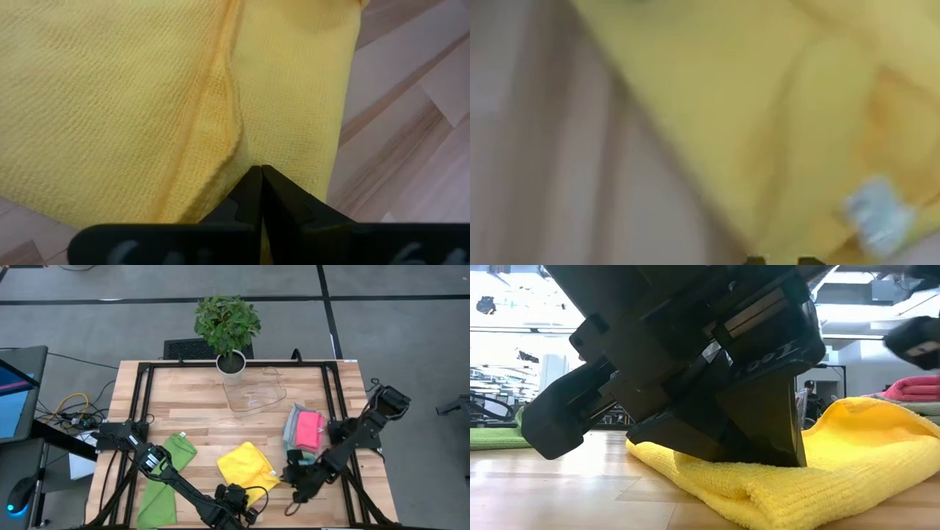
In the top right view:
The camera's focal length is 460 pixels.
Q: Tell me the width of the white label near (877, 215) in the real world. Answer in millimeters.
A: 24 millimeters
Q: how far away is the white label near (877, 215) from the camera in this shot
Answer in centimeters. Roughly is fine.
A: 16 centimeters
